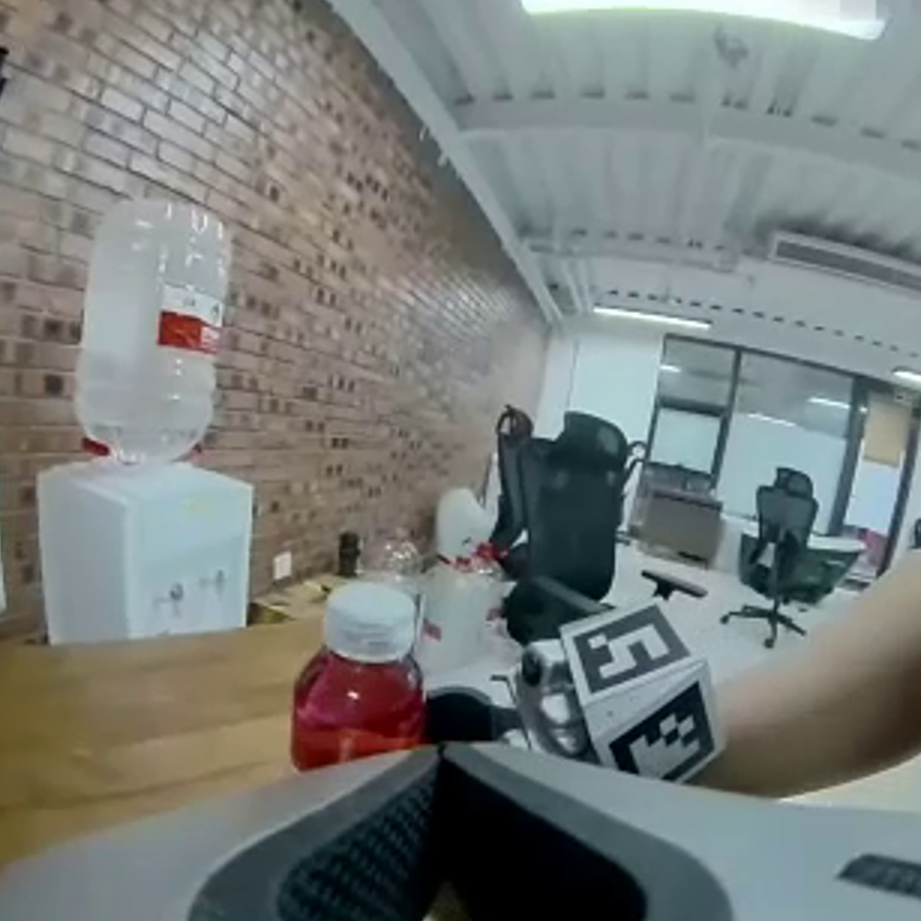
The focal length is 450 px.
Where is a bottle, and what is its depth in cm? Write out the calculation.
Pixel: (358, 685)
Edge pixels: (301, 675), (421, 675)
Size in the image = 421 - 301 = 120 px
Actual size ≈ 5.8 cm
Distance from the camera = focal length * actual size / size in the image = 450 * 5.8 / 120 = 21.8 cm
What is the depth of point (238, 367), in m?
1.305
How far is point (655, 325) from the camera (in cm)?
411.8
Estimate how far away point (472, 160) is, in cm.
228.3
